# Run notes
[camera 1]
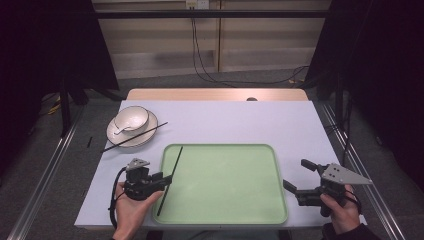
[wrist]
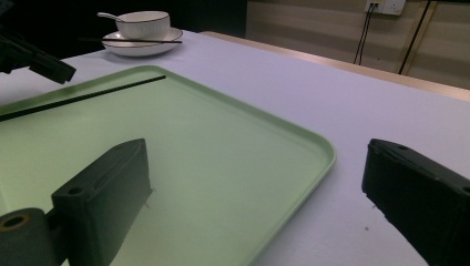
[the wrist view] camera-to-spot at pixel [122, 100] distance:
35.0 centimeters
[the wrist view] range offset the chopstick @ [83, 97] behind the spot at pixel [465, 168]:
12.8 centimeters
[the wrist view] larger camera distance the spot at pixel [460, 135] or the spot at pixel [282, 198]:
The spot at pixel [460, 135]
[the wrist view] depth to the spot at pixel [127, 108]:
33.0 centimeters
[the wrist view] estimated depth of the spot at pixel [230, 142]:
26.8 centimeters
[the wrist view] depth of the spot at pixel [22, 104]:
33.3 centimeters
